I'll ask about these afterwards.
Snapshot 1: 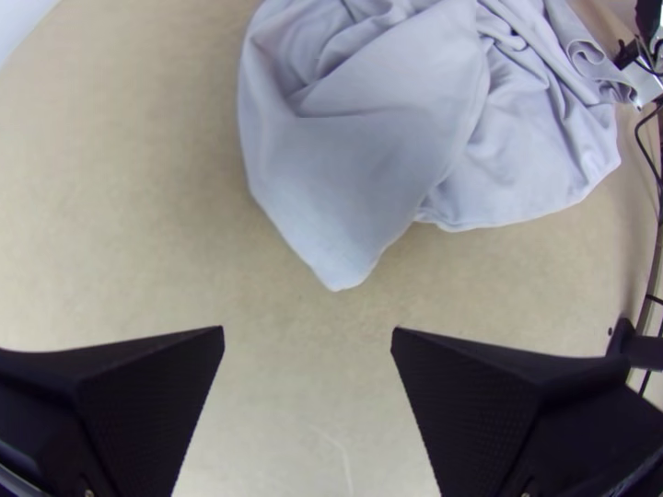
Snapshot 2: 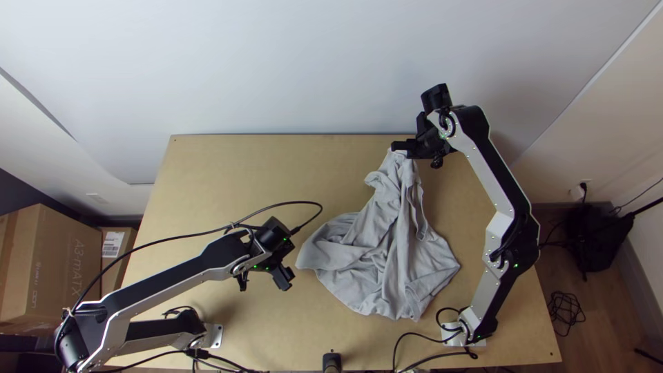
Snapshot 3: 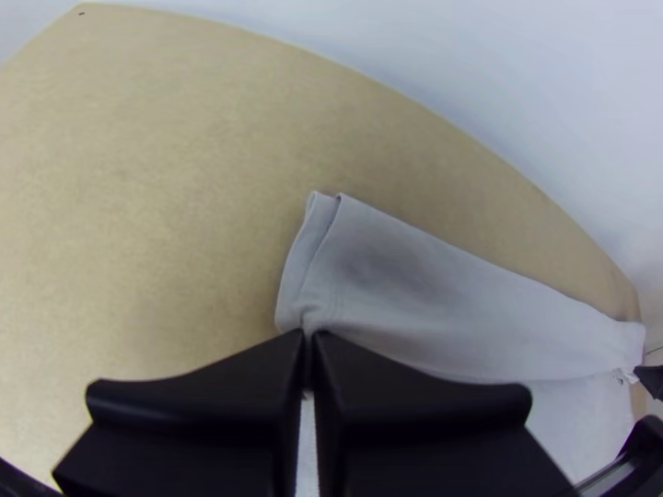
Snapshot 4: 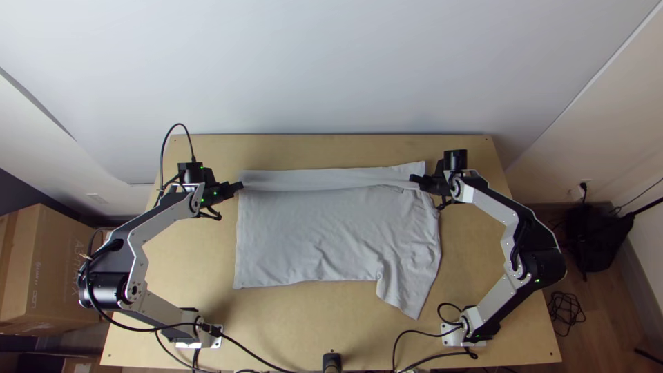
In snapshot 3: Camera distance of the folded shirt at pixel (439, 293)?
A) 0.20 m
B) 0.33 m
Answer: A
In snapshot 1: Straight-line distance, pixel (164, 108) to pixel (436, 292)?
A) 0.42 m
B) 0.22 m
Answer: B
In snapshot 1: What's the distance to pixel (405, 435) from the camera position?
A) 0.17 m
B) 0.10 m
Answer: A
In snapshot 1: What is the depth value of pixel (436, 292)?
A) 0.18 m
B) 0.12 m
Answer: A
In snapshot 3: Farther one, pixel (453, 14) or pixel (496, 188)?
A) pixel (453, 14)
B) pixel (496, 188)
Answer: B
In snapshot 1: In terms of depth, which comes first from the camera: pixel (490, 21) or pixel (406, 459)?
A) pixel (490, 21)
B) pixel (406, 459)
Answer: B
